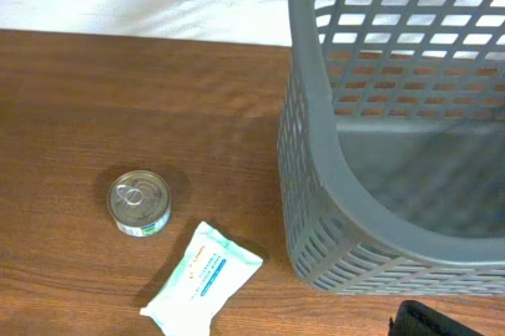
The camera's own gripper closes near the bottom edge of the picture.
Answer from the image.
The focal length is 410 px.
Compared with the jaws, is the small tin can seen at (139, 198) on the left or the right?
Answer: Left.
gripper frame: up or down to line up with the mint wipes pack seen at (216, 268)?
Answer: Down.
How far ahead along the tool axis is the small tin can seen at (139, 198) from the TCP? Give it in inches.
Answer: 14.0 in.
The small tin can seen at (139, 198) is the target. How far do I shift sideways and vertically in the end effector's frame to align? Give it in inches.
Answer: 2.7 in left and 6.2 in down.
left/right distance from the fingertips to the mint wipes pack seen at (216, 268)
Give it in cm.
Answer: 2.2 cm right.
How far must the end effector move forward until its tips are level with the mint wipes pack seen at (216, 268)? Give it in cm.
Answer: 29.0 cm.
